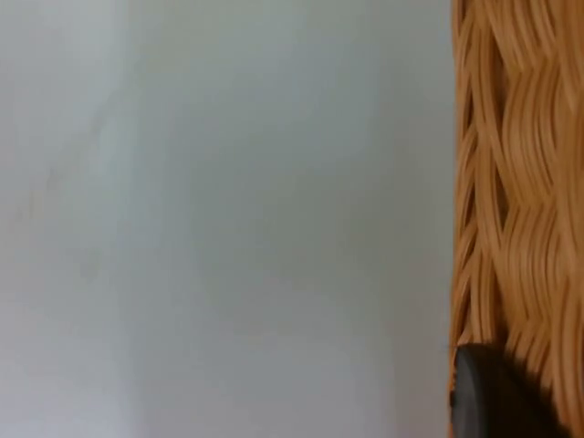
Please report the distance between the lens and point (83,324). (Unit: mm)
~186 millimeters
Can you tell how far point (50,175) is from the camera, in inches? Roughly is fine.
~8 inches
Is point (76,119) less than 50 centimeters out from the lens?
Yes
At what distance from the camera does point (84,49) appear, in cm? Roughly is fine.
~20 centimeters
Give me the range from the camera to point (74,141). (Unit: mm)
~194 millimeters
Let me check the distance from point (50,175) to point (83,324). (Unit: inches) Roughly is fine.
~2 inches
